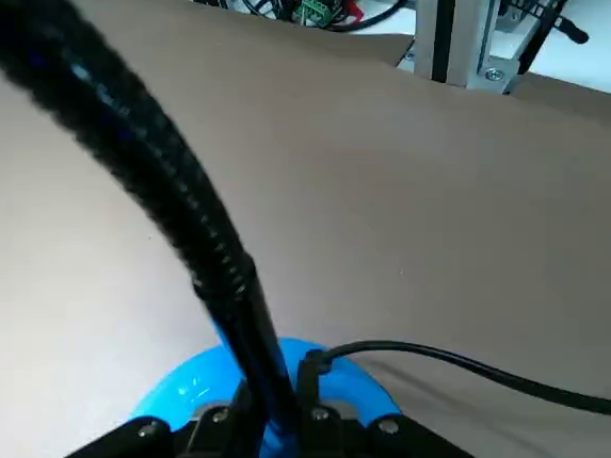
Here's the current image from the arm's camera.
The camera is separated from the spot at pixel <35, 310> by 9.4 inches.
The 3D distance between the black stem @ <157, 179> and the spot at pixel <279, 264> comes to 6.8 inches.
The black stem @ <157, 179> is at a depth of 2.2 inches.
